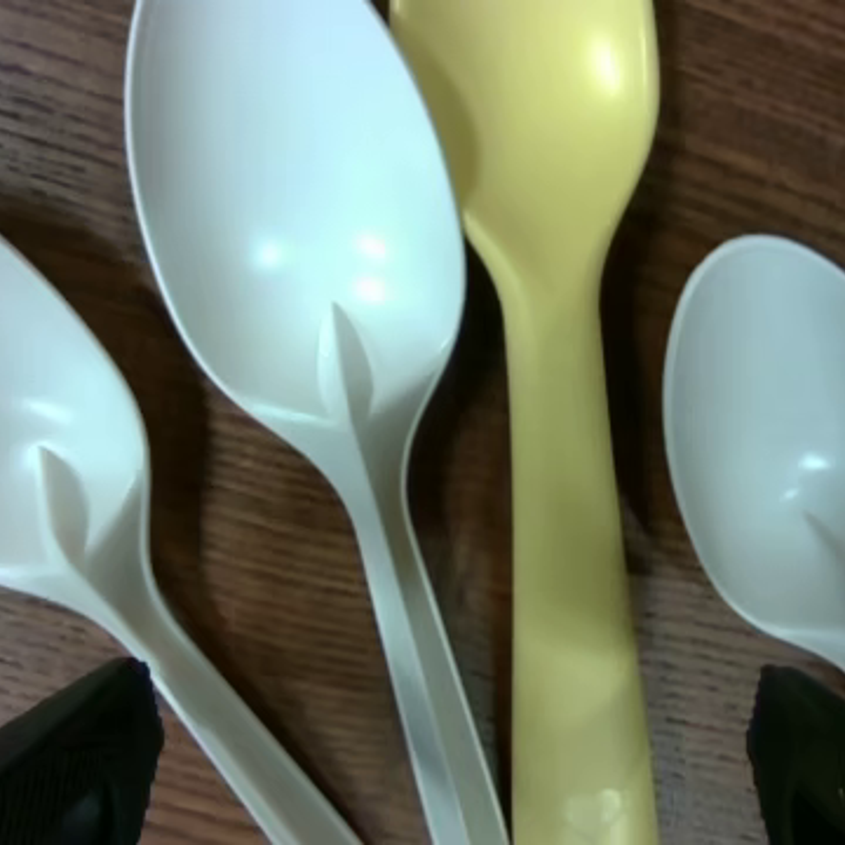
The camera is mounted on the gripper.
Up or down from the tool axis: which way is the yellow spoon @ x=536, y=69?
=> For pointing at the yellow spoon @ x=536, y=69, the required vertical shift in the gripper's own frame is up.
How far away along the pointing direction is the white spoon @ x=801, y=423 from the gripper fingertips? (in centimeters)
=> 2.5 cm from the fingertips.
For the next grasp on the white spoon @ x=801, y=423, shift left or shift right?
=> Looks like right.
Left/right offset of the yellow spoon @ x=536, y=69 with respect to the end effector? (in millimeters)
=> Roughly 10 mm right for the yellow spoon @ x=536, y=69.
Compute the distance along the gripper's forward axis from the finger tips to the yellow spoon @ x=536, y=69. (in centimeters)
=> Roughly 3.3 cm ahead of the tips.
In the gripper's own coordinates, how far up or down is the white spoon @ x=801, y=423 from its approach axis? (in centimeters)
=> In the gripper's own frame, the vertical correction needed to align with the white spoon @ x=801, y=423 is 2.7 cm up.
